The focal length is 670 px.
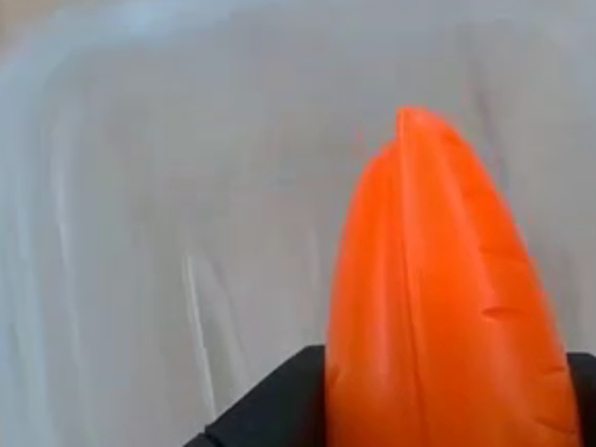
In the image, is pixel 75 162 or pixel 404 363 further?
pixel 75 162

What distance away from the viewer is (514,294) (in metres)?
0.09

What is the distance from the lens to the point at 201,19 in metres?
0.19

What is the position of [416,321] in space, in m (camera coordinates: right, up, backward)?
(0.015, -0.013, -0.084)

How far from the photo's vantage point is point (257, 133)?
177mm

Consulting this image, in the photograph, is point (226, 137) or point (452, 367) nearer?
point (452, 367)

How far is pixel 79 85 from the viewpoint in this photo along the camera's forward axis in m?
0.19

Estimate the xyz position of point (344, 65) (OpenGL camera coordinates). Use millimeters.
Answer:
(13, 42, -181)

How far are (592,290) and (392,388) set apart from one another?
0.10 meters

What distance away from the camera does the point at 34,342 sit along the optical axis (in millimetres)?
168

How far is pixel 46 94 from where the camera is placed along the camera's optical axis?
0.19 metres

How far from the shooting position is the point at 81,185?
0.18 meters

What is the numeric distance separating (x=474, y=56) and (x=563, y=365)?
113 mm

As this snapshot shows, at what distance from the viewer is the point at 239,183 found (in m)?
0.17

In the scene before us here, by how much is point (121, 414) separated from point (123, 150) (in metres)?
0.07

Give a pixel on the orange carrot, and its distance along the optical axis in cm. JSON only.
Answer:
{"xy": [454, 425], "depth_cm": 7.9}
